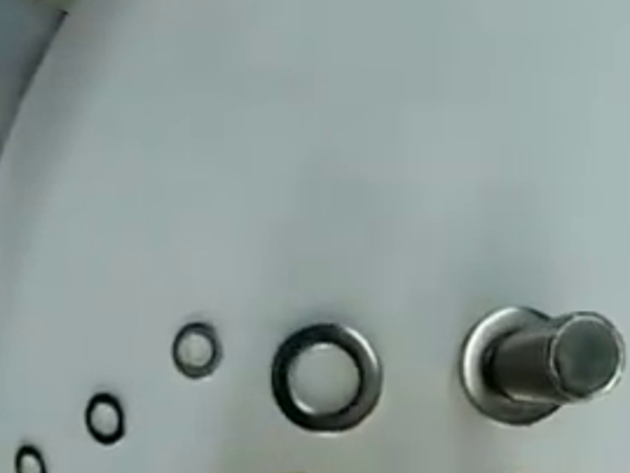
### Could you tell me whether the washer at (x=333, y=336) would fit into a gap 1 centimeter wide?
no

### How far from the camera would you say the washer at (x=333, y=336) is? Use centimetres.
The distance between the lens and the washer at (x=333, y=336) is 15.6 centimeters.

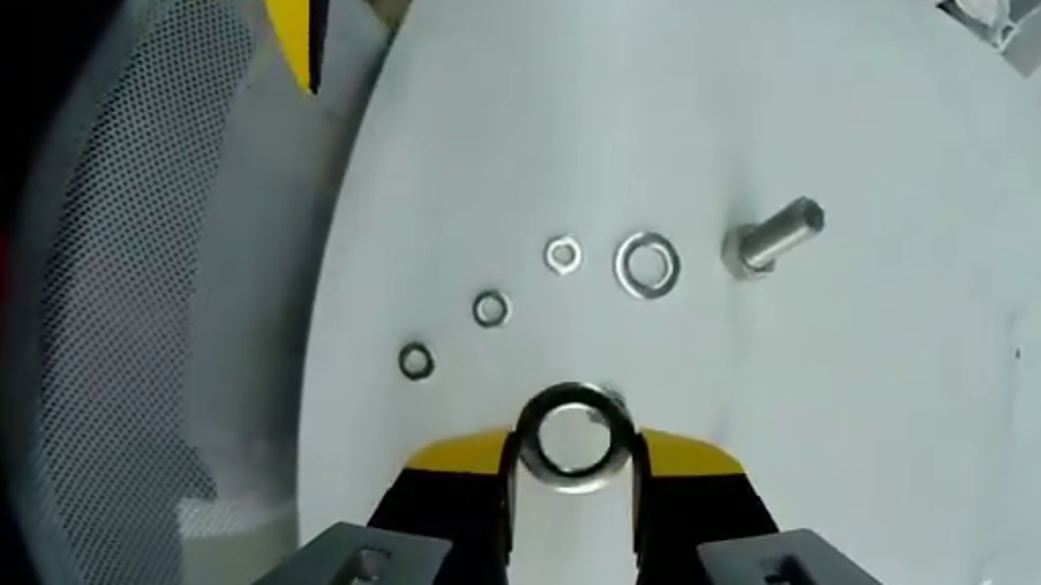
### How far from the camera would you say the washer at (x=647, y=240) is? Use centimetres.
The distance between the lens and the washer at (x=647, y=240) is 22.5 centimeters.

